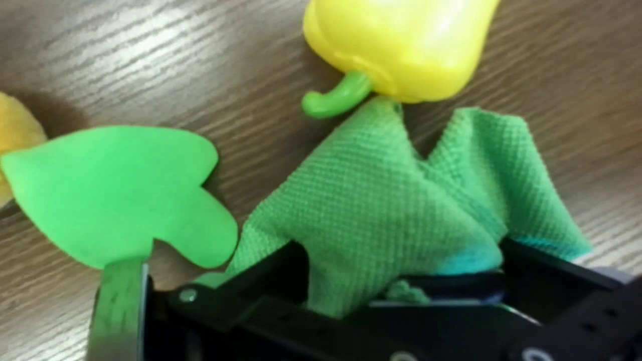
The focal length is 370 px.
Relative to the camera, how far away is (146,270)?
10.3 cm

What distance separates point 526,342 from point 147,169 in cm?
11.4

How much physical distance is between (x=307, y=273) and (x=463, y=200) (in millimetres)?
60

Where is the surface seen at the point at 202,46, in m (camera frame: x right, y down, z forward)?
(-0.041, -0.047, 0.127)

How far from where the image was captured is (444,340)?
0.275ft

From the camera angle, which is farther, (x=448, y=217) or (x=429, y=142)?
(x=429, y=142)

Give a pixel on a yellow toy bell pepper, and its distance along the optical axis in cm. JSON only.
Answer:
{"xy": [406, 44], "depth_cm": 10.6}

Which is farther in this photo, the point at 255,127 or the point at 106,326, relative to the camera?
the point at 255,127

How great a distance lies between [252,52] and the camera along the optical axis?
0.418ft

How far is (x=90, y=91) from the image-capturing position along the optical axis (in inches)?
5.06

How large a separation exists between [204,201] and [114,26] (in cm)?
6.6

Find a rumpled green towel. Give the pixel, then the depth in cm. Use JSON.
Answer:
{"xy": [370, 211], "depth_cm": 11.8}

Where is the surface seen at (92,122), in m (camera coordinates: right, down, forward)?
(-0.081, -0.021, 0.130)

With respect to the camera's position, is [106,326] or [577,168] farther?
[577,168]

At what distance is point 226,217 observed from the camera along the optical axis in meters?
0.137

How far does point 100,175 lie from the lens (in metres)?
0.112

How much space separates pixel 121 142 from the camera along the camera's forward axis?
11.5cm

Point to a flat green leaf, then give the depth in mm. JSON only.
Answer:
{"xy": [110, 185], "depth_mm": 114}

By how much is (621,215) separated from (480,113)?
0.252 feet

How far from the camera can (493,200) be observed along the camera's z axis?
130 millimetres

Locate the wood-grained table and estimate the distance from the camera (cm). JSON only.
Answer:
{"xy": [240, 35], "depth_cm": 12.6}
